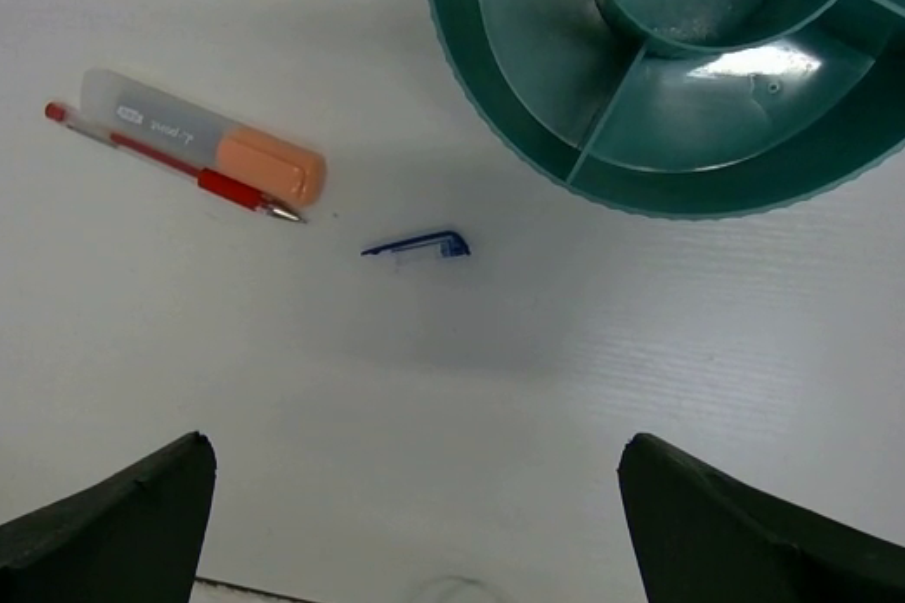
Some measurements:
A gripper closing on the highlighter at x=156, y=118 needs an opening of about 2.6cm.
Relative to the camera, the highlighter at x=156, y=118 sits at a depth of 31.6cm.
